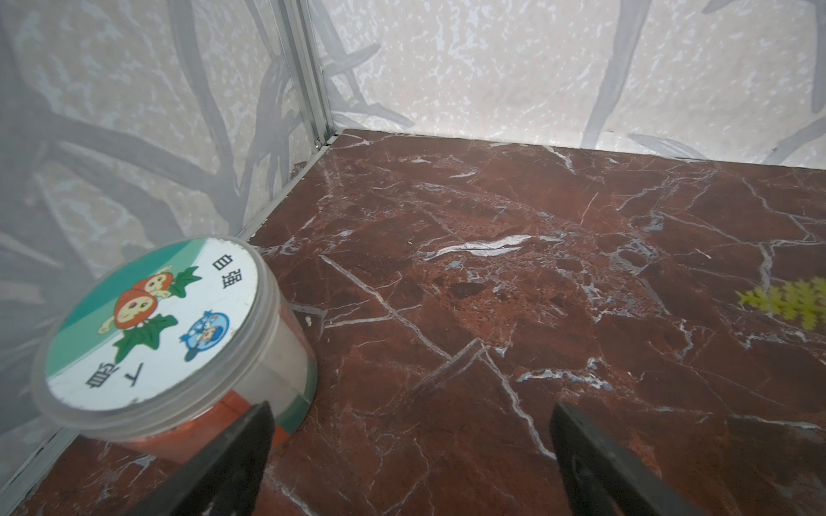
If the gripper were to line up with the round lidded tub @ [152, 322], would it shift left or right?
Easy: left.

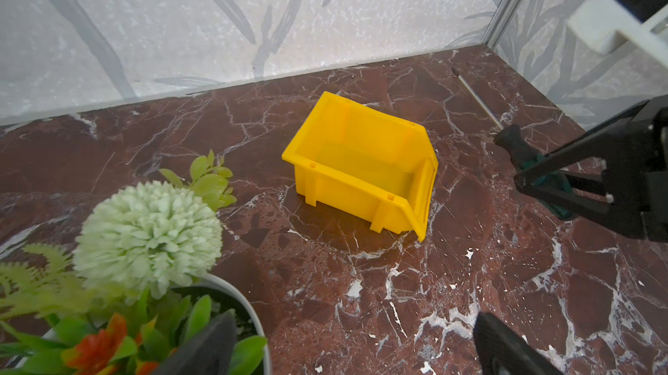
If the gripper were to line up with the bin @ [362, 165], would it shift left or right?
Easy: right.

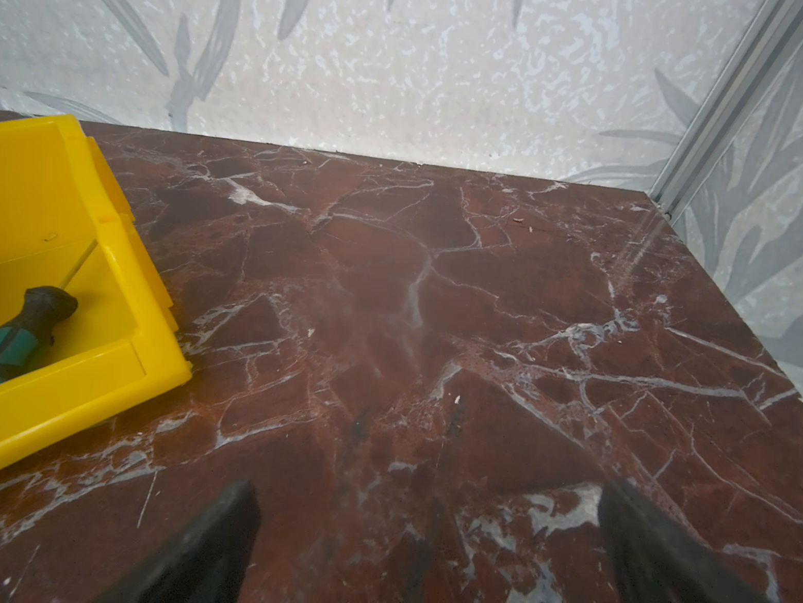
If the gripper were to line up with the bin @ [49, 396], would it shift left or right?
Easy: left.

